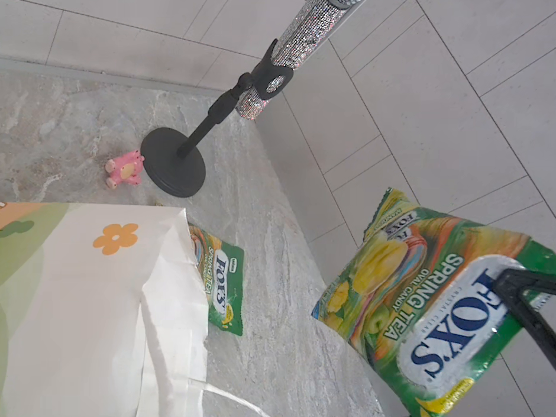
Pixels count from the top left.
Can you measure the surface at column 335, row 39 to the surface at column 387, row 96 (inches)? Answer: My estimate is 5.7 inches.
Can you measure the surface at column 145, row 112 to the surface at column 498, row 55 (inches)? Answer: My estimate is 19.9 inches.
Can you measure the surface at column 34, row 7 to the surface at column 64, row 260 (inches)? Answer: My estimate is 18.6 inches.
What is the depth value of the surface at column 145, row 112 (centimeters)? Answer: Somewhere near 62.6 centimeters.
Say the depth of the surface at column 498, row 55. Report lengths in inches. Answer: Its depth is about 26.9 inches.
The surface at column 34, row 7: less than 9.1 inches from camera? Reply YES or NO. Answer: NO
